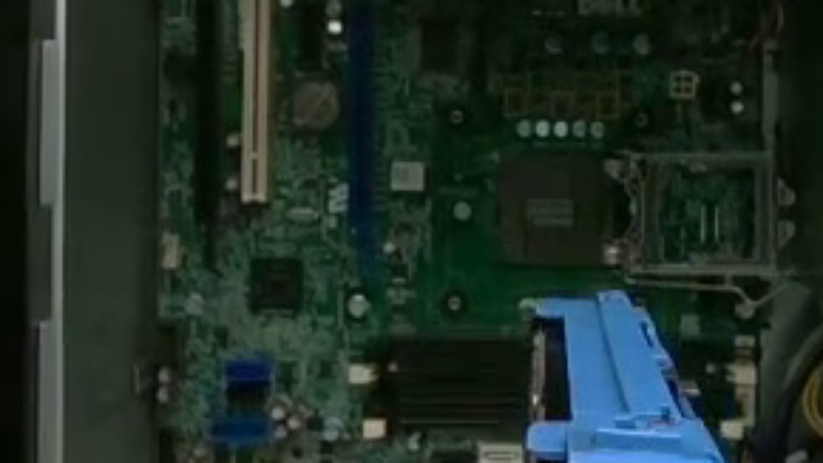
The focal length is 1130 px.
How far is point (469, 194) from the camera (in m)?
0.45
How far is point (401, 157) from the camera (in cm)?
45.3
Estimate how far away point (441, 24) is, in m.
0.45
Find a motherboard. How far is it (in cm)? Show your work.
Location: (427, 129)
Opposite edges: (163, 200), (784, 214)
Size in the image = √((784 - 163)² + (214 - 200)²) = 621 px
Real size ≈ 24.6 cm
Depth = focal length · real size / size in the image = 1130 · 24.6 / 621 = 44.8 cm
